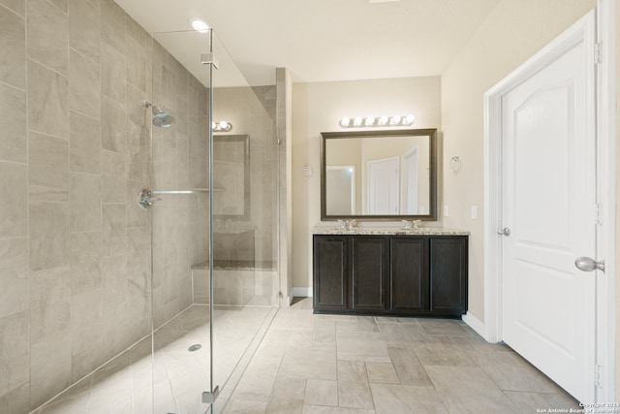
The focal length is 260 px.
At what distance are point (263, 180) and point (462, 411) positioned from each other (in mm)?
2068

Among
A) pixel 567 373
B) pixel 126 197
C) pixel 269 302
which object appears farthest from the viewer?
pixel 269 302

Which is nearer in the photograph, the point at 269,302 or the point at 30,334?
the point at 30,334

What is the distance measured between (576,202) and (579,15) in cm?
95

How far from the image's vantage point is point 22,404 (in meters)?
1.30

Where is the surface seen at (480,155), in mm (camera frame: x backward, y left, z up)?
(-2207, -1479, 444)

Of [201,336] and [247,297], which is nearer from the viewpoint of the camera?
[201,336]

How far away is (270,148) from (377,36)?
1413mm

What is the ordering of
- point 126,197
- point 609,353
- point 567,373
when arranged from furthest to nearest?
point 126,197, point 567,373, point 609,353

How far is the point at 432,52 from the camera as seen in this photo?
2.60 meters

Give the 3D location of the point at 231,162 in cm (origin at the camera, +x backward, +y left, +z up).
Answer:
(-162, 50, 28)

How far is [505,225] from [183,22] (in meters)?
3.13

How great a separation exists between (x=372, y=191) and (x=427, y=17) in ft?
5.65

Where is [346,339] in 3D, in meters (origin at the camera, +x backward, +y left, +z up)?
(-2.14, -0.30, -1.11)

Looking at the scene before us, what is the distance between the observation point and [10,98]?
4.17 feet

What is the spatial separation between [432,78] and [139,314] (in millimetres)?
3893

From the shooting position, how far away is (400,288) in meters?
2.56

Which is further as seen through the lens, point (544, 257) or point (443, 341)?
point (443, 341)

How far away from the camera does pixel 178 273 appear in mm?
1384

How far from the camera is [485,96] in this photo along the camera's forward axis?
2102 millimetres

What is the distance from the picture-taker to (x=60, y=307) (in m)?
1.50

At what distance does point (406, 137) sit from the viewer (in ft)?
10.2

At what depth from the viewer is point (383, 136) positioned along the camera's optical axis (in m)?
3.14
